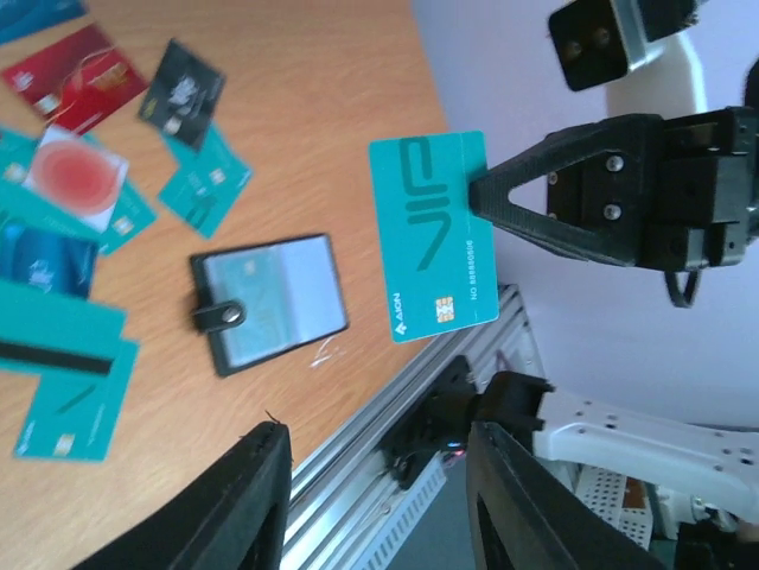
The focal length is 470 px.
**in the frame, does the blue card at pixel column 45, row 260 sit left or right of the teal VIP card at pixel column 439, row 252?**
left

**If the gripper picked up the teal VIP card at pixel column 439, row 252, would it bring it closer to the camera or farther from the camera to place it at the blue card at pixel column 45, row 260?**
farther

